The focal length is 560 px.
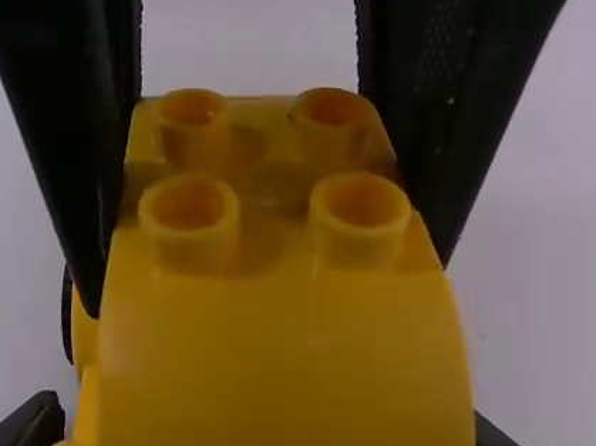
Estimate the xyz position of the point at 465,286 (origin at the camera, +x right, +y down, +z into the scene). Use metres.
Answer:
(0.039, 0.015, 0.134)

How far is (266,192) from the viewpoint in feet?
0.215

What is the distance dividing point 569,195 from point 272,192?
0.400 feet

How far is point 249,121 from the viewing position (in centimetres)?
7.1

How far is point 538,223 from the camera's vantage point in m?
0.151

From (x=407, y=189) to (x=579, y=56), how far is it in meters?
0.179

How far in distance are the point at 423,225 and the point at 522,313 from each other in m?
0.078

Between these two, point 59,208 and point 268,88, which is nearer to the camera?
point 59,208

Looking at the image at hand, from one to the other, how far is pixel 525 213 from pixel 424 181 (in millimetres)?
99

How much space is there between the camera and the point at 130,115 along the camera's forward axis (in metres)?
0.073

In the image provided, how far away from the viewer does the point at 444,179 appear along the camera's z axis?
6.3 cm

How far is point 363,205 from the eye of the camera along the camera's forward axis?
2.46 inches

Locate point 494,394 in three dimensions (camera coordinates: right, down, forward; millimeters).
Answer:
(39, 34, 116)

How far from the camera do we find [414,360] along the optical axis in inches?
2.22

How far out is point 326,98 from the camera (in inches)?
2.86

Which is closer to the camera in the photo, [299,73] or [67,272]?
[67,272]

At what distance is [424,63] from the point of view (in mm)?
63

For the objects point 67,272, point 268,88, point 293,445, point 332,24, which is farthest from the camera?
point 332,24

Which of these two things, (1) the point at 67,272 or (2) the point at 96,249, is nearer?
(2) the point at 96,249

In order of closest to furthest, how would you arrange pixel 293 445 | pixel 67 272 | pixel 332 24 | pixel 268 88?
pixel 293 445, pixel 67 272, pixel 268 88, pixel 332 24

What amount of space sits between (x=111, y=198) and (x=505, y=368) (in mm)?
93

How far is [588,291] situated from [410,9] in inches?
3.55

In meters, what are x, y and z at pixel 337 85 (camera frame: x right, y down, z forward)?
(0.013, -0.045, 0.184)
